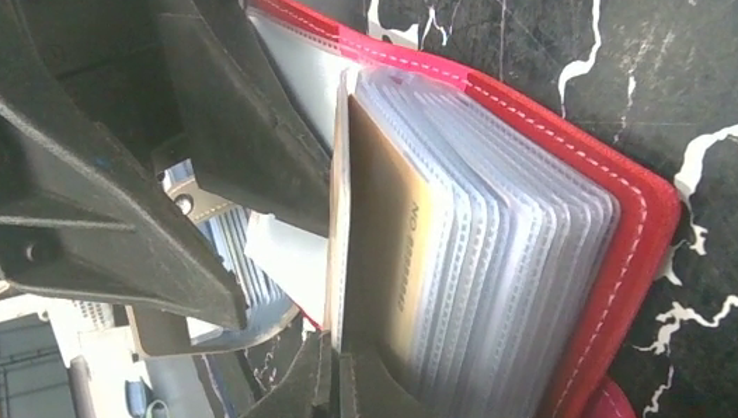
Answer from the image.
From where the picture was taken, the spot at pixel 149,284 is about 0.16 metres away.
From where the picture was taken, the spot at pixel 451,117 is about 0.13 metres away.
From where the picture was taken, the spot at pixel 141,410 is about 0.93 metres away.
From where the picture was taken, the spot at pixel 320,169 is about 0.17 metres away.
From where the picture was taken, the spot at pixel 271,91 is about 0.18 metres away.
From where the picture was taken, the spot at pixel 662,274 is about 0.10 metres away.
